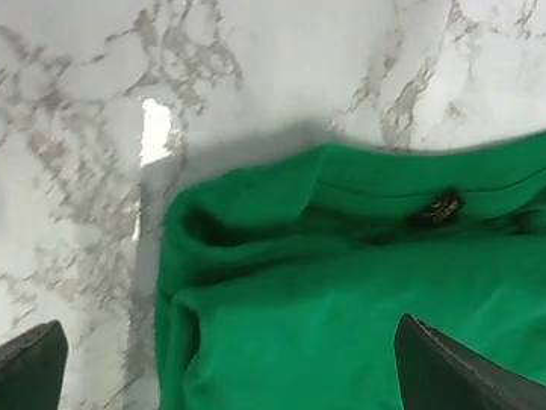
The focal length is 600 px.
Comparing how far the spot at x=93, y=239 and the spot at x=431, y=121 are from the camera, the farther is the spot at x=431, y=121.
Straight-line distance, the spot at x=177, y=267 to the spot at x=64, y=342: 4.3 cm.
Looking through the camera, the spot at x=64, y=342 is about 14.1 cm away.
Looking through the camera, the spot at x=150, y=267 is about 19.2 cm away.
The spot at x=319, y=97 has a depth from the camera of 18.4 cm.
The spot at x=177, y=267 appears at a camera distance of 17.4 cm.
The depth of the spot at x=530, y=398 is 9.1 cm.
